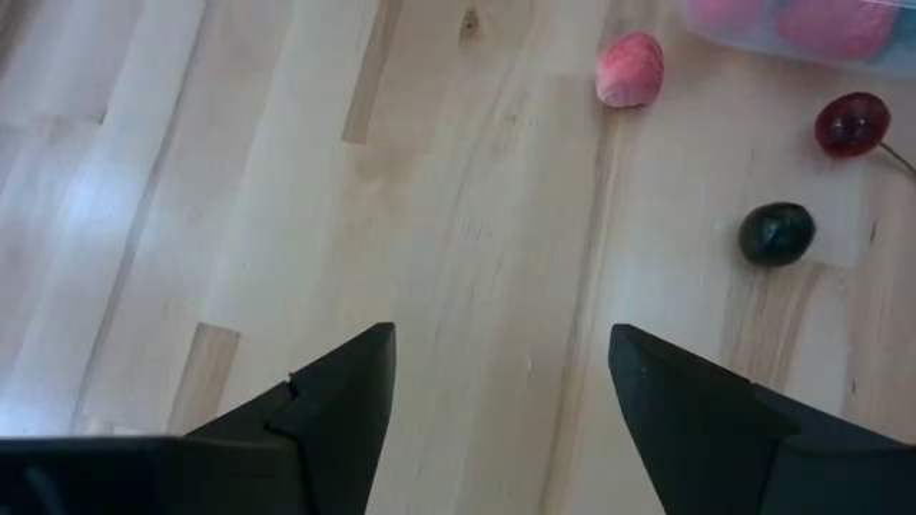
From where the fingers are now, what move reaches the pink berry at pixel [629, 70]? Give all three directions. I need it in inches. 2.2 in right, 2.5 in up and 3.9 in forward
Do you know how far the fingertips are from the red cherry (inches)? 6.4 in
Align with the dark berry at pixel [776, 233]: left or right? right
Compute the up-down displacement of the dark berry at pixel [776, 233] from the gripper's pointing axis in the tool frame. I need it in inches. 0.3 in up
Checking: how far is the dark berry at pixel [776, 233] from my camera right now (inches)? 6.6 in
